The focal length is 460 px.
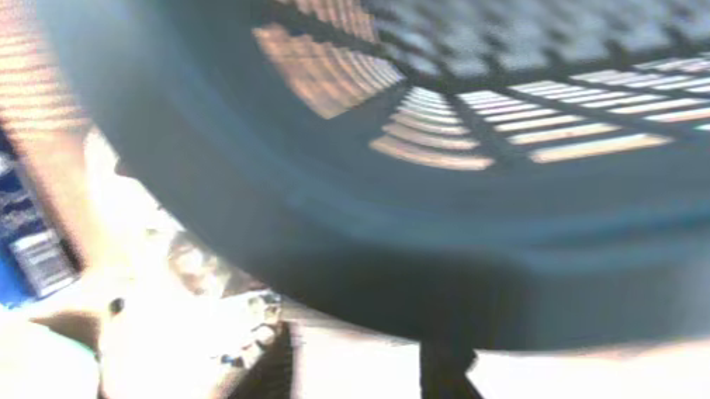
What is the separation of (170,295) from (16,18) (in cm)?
24.8

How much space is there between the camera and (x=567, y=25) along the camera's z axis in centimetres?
30.7

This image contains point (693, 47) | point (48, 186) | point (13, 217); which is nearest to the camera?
point (693, 47)

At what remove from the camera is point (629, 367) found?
35.4 centimetres

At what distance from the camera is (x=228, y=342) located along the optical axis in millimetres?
366

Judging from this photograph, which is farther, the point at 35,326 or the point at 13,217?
the point at 35,326

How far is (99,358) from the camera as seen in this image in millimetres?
400

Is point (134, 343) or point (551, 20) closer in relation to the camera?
point (551, 20)

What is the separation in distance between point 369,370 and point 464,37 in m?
0.268

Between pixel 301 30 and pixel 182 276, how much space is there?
206mm

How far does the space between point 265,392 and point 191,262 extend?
0.975 feet

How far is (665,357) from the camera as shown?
1.146 feet

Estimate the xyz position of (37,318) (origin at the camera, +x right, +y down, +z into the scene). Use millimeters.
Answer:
(-277, 103, 398)

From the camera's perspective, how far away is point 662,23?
0.987 feet

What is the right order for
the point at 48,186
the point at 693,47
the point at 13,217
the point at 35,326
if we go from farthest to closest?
1. the point at 35,326
2. the point at 48,186
3. the point at 13,217
4. the point at 693,47

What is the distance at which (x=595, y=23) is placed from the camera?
30.5cm

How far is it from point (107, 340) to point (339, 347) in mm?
202

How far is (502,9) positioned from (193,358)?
1.202 ft

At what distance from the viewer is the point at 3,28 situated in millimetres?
350

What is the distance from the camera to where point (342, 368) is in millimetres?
378

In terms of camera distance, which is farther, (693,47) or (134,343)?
(134,343)

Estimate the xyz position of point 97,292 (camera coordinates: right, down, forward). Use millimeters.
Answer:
(-218, 79, 387)

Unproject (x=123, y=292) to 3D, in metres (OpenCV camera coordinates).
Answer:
(-0.195, 0.078, 0.385)
